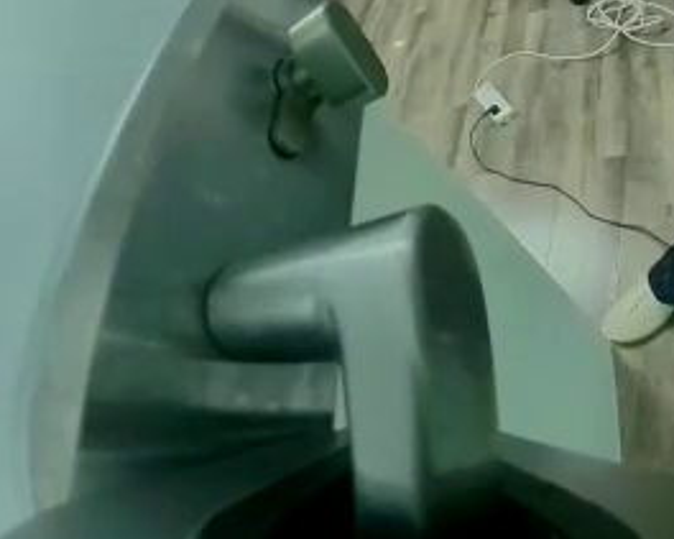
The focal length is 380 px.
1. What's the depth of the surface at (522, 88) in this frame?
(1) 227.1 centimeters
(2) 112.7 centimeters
2
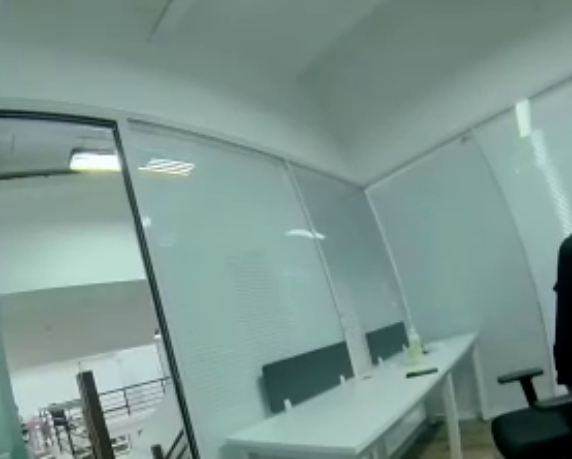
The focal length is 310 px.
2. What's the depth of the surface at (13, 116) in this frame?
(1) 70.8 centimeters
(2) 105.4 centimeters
2
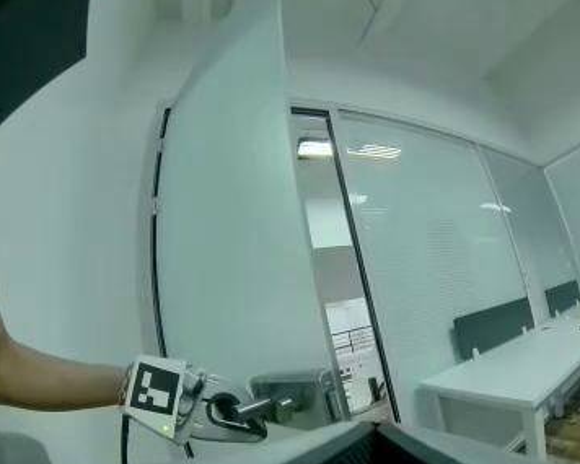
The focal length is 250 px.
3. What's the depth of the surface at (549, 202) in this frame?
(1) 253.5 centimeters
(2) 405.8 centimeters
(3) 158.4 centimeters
3
